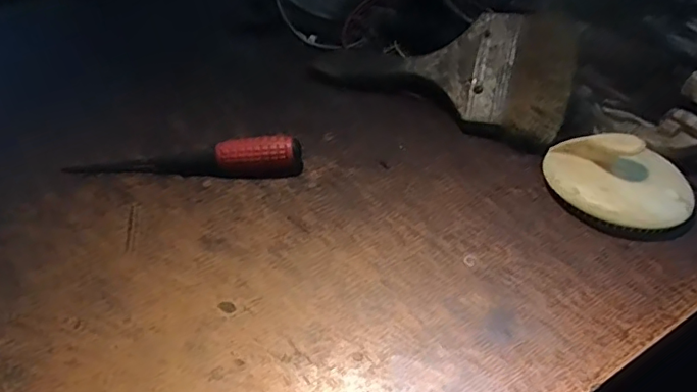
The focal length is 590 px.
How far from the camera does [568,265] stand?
0.358 m

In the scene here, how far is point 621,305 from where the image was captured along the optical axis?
1.100 ft

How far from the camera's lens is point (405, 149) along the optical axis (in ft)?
1.429

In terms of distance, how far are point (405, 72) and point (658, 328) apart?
0.257 metres

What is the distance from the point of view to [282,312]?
0.339 metres

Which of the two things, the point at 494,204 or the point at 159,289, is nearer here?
the point at 159,289

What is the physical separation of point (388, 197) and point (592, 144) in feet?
0.457

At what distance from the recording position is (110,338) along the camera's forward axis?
1.089 feet

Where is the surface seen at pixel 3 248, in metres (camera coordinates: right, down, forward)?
(-0.219, 0.033, 0.378)

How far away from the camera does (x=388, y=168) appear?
42.3 centimetres

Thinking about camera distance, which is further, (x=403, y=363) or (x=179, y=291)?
(x=179, y=291)

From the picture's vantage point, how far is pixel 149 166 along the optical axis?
1.402 ft

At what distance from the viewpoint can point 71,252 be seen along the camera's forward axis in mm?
377

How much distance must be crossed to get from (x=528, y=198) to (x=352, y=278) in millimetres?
136

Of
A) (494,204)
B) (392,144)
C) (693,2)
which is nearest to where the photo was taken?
(494,204)

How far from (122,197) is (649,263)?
0.345 meters

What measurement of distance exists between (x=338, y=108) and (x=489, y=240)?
0.168 m

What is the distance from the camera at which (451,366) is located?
0.312 meters

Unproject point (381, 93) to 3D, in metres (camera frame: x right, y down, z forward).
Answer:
(0.026, -0.082, 0.477)

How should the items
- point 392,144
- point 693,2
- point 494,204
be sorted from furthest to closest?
1. point 693,2
2. point 392,144
3. point 494,204

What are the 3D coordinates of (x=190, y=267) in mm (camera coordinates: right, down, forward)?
(-97, 44, 365)

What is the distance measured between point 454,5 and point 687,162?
216 mm

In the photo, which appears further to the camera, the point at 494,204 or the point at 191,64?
the point at 191,64
